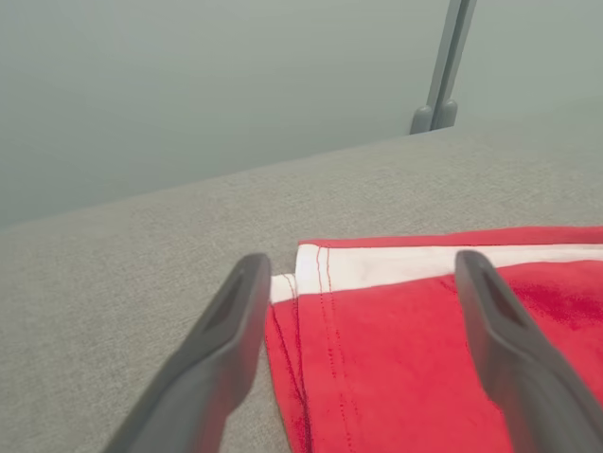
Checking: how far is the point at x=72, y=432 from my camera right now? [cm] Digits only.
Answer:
18.6
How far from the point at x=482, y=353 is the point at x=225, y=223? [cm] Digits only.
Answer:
23.5
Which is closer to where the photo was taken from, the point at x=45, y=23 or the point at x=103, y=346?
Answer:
point at x=103, y=346
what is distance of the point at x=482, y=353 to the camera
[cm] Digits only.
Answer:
8.1
